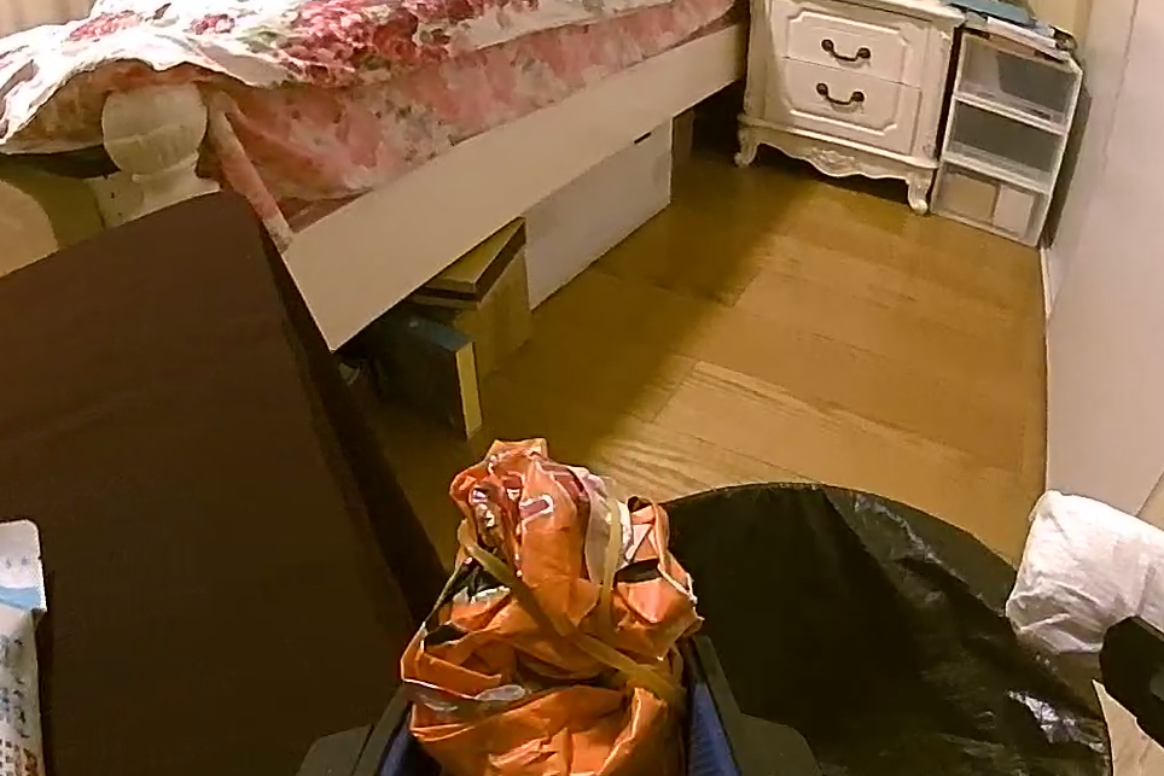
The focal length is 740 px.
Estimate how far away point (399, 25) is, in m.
0.67
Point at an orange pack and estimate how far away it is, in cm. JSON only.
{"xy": [547, 696], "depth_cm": 9.6}
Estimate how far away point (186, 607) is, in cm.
16.1
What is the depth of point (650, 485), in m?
0.99
